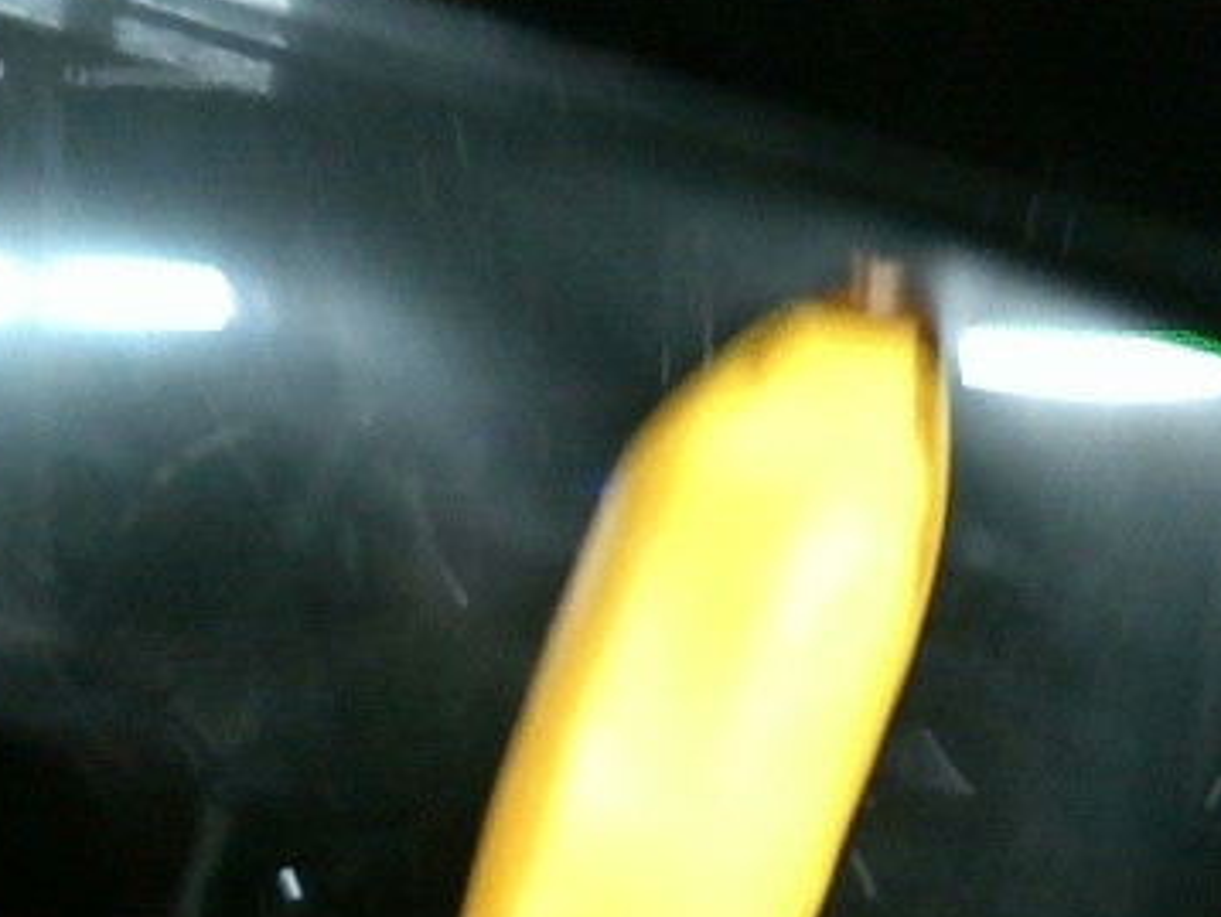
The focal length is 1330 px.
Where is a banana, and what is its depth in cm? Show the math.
Location: (677, 840)
Edge pixels: (482, 825), (832, 885)
Span in pixels = √((832 − 482)² + (885 − 825)²) = 355 px
True span ≈ 3.6 cm
Distance from the camera = focal length × true span ÷ span in pixels = 1330 × 3.6 ÷ 355 = 13.5 cm
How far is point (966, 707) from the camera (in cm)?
16.4
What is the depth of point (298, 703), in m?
0.164
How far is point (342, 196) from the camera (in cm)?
15.4
